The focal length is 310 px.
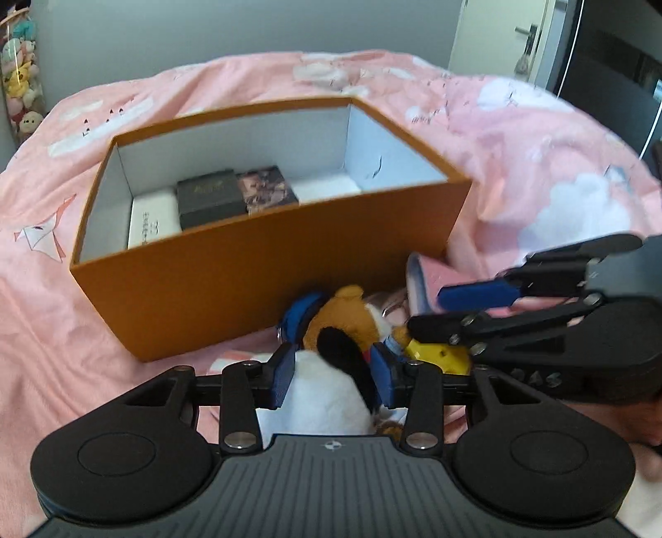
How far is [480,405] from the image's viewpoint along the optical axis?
74 mm

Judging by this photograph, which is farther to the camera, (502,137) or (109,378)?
(502,137)

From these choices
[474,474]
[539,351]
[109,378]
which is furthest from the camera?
[109,378]

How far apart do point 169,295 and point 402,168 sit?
25.3 centimetres

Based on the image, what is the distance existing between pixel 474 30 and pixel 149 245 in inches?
103.63

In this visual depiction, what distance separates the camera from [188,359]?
0.712ft

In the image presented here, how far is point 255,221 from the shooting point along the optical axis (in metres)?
0.17

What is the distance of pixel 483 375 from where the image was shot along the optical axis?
0.09 m

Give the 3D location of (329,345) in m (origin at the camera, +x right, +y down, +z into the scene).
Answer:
(-0.002, 0.039, 0.169)

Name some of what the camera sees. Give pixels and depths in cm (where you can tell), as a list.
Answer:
- black case (208, 201): 30.5 cm
- yellow toy (435, 355)
- patterned case (269, 190): 34.1 cm
- blue cap (300, 318): 21.2 cm
- white carton (151, 223): 28.1 cm
- rumpled duvet (538, 165): 26.4 cm

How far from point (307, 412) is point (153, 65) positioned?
2.06 m

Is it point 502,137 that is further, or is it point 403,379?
point 502,137

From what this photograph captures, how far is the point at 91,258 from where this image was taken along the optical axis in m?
0.16

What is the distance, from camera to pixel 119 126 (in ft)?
1.24

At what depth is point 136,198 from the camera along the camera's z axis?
1.005 feet

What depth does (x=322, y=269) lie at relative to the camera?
22.2 centimetres

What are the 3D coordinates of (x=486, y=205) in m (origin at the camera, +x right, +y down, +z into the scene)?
(0.163, -0.075, 0.294)

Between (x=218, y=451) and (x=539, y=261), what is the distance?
0.19 m
